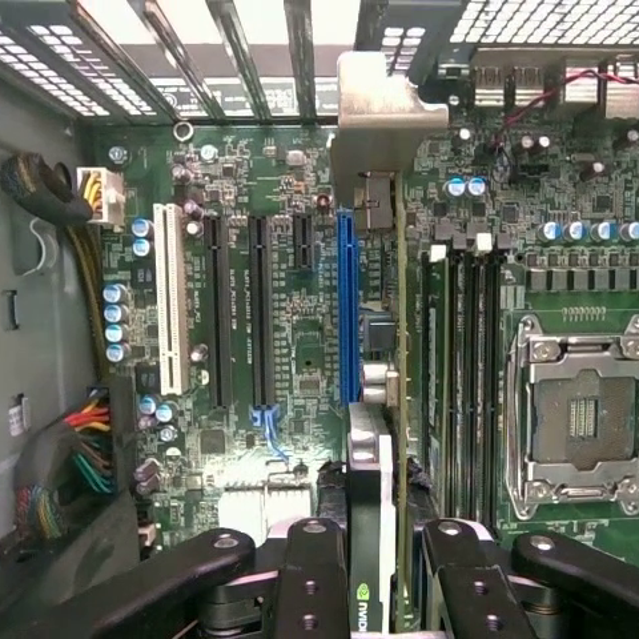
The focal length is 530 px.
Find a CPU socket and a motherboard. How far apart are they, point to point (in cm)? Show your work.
CPU socket: pixel (579, 392), depth ≈ 25.7 cm
Motherboard: pixel (574, 242), depth ≈ 25.3 cm
Difference in the image plane ≈ 7.3 cm
Depth difference = 25.7 − 25.3 = 0.4 cm
Total distance = √(difference in the image plane² + depth difference²) = √(7.3² + 0.4²) = 7.3 cm
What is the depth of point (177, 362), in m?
0.237
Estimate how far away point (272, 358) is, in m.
0.250
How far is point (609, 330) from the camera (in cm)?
25.7
